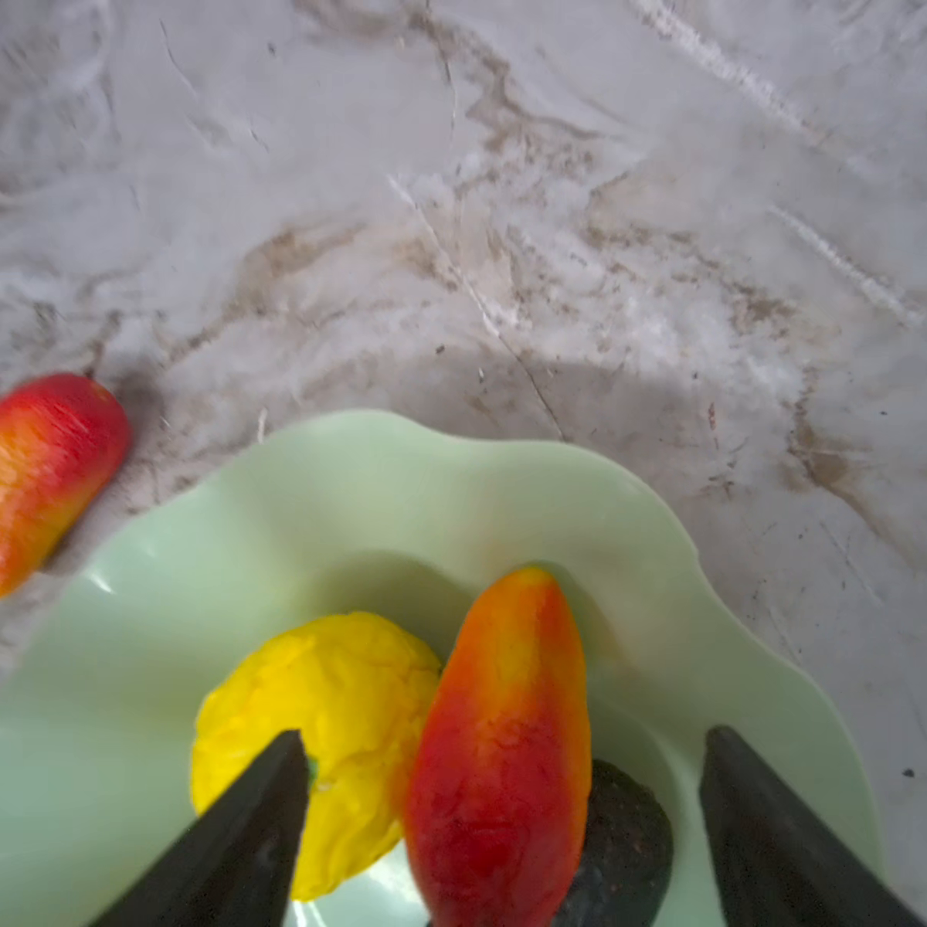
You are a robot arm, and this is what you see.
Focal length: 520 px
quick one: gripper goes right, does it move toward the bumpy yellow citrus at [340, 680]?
No.

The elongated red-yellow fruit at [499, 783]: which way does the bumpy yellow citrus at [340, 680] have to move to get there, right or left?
Right.

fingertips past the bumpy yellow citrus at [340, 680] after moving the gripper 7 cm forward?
Yes.

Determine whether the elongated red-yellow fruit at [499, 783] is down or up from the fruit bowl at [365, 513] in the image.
Down.

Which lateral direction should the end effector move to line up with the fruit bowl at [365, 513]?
Left.

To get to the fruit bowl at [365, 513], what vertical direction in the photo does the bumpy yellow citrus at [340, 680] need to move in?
Up.

